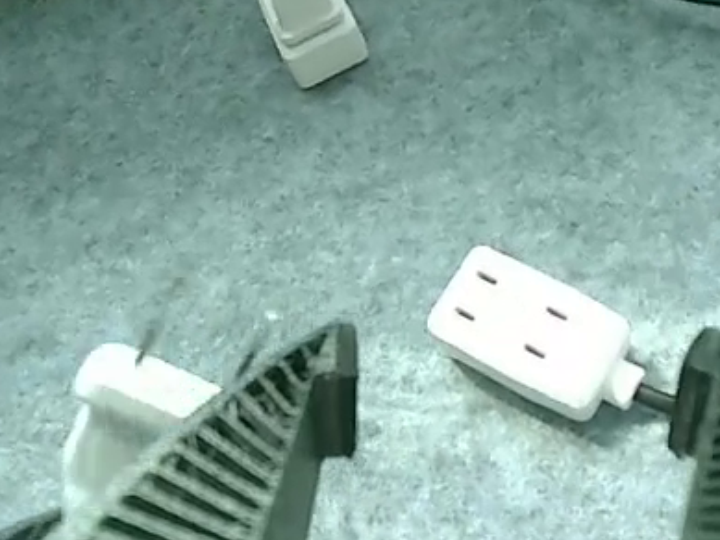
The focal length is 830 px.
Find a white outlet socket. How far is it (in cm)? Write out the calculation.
Pixel: (528, 331)
Endpoints: (447, 285), (635, 392)
Size in pixels = √((635 - 447)² + (392 - 285)²) = 216 px
Real size ≈ 5.6 cm
Depth = focal length × real size / size in pixels = 830 × 5.6 / 216 = 21.5 cm
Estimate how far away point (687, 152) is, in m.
0.252
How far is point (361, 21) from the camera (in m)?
0.322
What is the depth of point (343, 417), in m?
0.103
